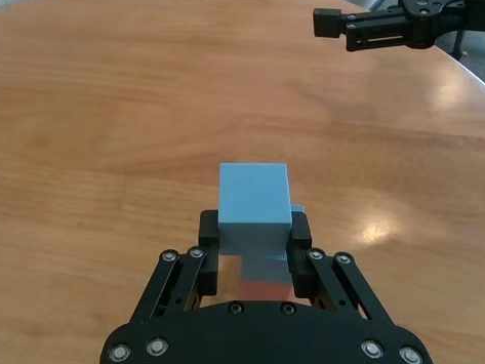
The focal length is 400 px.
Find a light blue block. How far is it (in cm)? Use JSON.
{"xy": [254, 190], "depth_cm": 17.3}
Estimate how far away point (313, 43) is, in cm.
39.9
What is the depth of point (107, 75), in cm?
36.5
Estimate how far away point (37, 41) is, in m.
0.401
